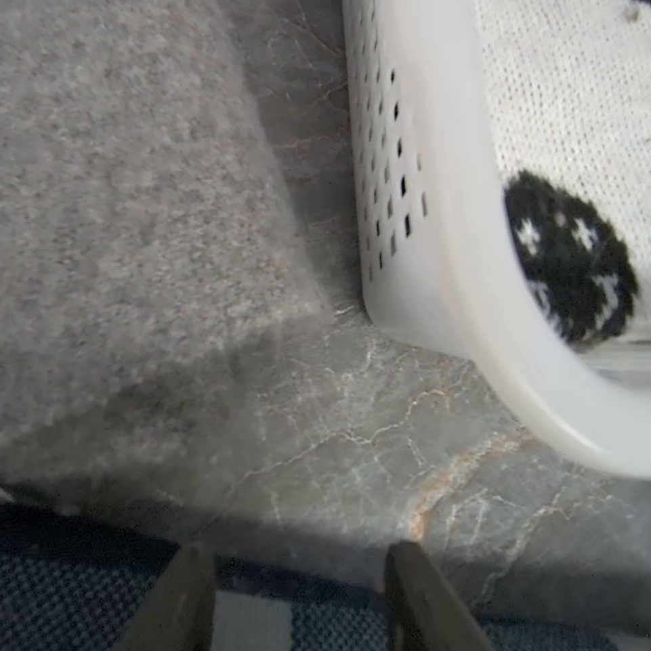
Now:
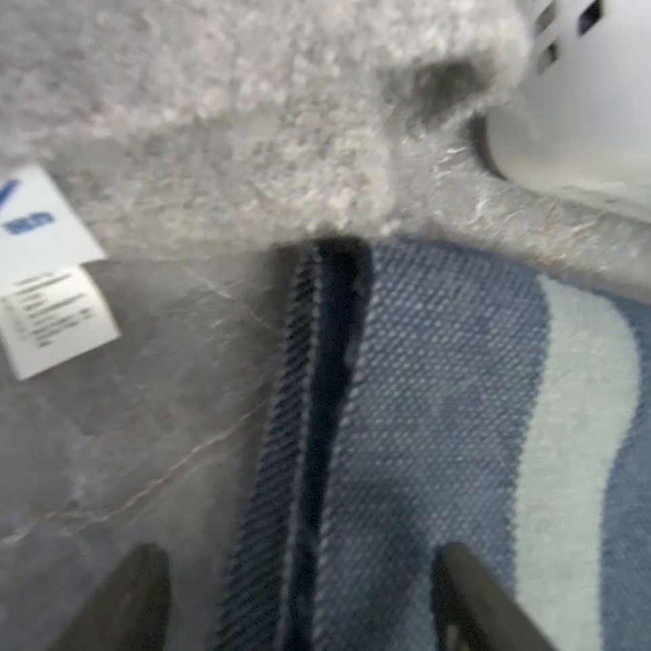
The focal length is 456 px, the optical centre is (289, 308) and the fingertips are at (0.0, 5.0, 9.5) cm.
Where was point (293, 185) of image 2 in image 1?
[134, 445]
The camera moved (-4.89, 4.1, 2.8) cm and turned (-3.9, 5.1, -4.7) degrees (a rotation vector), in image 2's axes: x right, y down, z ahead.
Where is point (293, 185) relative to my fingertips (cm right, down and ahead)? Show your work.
Same point in image 1: (134, 445)
Lens distortion: small, but non-square pixels can throw off triangulation
Estimated depth ≈ 7.8 cm
Right of the camera = (x - centre x) · depth / focal length = (293 - 289) · 7.8 / 456 = 0.1 cm
Down from the camera = (y - centre y) · depth / focal length = (185 - 308) · 7.8 / 456 = -2.1 cm
From the fingertips = (right, down, depth) - fingertips = (0.1, -2.1, 7.8) - (0.0, 5.0, 9.5) = (0.1, -7.1, -1.7) cm
Would the fingertips close on that exact spot? no
